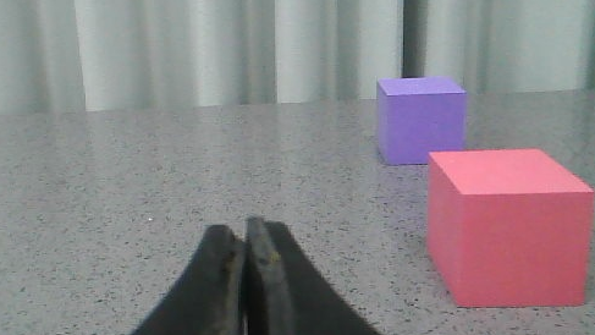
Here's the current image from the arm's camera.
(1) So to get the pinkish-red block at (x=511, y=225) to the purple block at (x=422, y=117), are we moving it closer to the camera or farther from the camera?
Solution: farther
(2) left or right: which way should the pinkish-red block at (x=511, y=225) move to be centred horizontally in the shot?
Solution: left
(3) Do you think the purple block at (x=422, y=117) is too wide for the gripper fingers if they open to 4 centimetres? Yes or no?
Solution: yes
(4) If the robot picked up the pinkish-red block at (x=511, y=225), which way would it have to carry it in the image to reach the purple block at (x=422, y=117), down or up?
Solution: up
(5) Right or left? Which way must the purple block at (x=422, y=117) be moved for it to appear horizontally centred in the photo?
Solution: left
